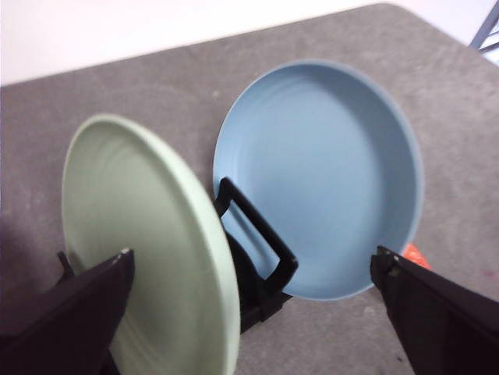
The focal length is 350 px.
how much further forward from the gripper tips to the rack prong near 267,230
15.7 cm
how much further forward from the gripper tips to the blue plate near 320,180
18.0 cm
how much further forward from the gripper tips to the green plate near 144,243
8.9 cm
How much do the fingers need to go left or right to get in line with the rack prong near 267,230?
Right by 1.1 cm
Find the left/right offset of the blue plate near 320,180 relative to the tips of the gripper.
Right by 5.7 cm
Estimate how far the green plate near 144,243 sits to the left or right of the gripper tips.
Left by 7.2 cm
